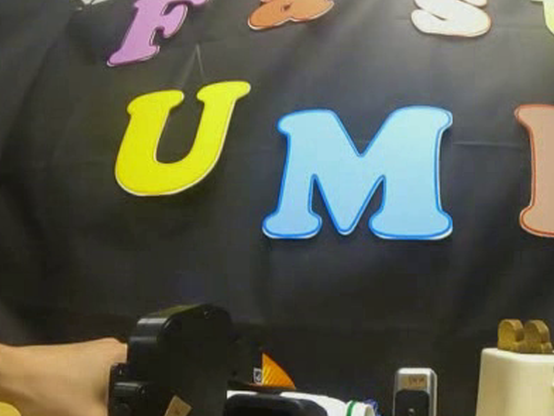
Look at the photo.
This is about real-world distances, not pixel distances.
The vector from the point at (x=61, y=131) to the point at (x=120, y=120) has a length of 8 inches.
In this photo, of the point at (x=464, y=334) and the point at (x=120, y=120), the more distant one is the point at (x=120, y=120).
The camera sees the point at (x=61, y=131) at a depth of 43 inches.
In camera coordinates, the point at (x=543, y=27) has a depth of 34 inches.
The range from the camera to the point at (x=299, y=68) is 40 inches.
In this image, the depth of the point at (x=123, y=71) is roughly 45 inches.
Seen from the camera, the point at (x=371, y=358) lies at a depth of 30 inches.
